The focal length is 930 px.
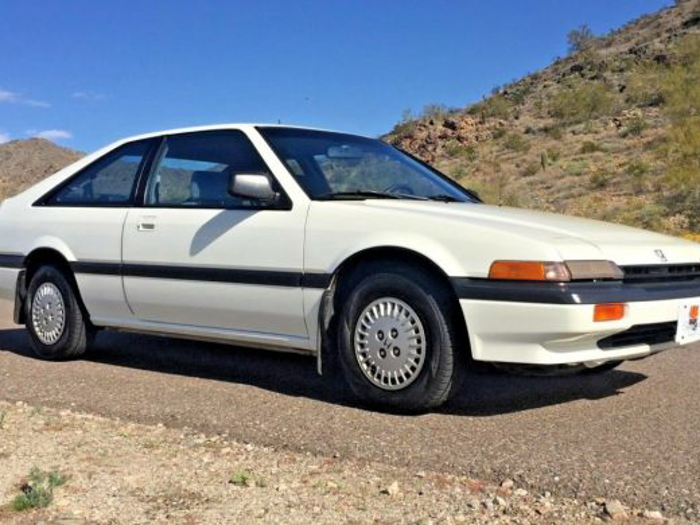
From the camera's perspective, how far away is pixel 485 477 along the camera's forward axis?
371 centimetres

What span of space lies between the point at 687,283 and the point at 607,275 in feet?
2.53

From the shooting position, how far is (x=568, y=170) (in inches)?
1509

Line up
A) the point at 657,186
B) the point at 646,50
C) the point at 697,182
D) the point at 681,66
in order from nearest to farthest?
the point at 697,182 < the point at 657,186 < the point at 681,66 < the point at 646,50

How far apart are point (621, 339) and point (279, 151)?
2.23 m

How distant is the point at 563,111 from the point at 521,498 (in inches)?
1884

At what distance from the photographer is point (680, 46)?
1938 inches

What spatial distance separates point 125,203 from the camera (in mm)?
6136

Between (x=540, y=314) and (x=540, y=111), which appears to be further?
(x=540, y=111)

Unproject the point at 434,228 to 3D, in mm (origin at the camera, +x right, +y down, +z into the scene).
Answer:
(421, -172, 4660)

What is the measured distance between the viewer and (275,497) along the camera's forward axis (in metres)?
3.45

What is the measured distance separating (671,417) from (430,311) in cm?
136

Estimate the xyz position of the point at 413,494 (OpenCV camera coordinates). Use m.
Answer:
(0.24, 0.87, 3.48)

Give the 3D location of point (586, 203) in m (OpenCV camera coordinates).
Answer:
(7.81, -1.94, 30.77)

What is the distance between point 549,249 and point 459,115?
52824mm

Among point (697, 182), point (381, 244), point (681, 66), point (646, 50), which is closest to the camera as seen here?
point (381, 244)

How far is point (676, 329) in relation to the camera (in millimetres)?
4687

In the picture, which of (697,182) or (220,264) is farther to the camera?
(697,182)

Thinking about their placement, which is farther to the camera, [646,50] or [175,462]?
[646,50]

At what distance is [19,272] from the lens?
22.1 feet

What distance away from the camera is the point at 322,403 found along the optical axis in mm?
5146

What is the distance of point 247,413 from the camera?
4877mm

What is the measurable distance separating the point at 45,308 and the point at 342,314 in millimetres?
2697
